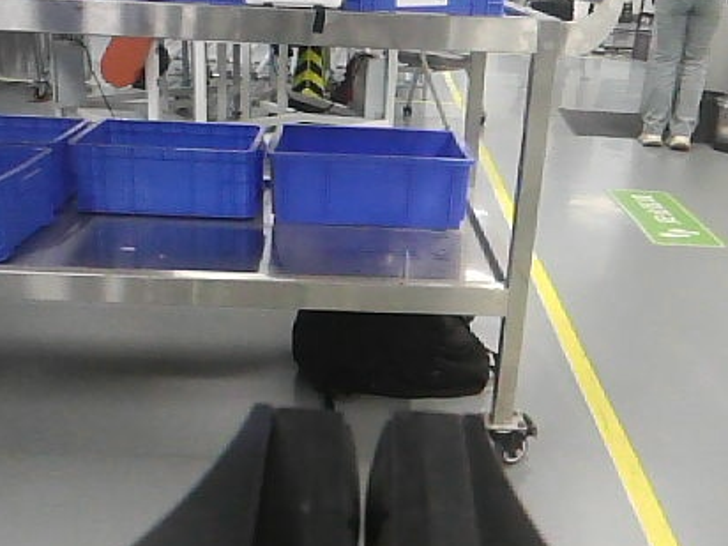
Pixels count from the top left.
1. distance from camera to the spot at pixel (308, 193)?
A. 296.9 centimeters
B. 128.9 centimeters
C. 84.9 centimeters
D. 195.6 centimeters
D
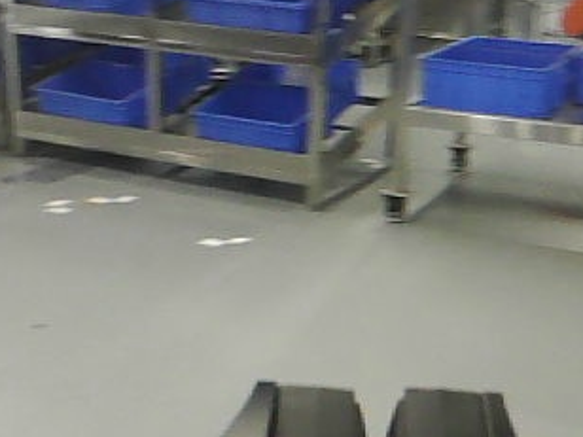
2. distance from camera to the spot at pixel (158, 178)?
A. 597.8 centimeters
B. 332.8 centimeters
B
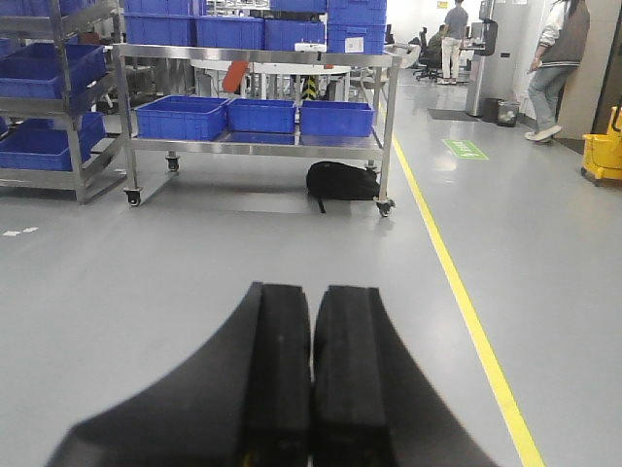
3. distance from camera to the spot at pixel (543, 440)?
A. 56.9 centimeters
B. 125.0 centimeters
B
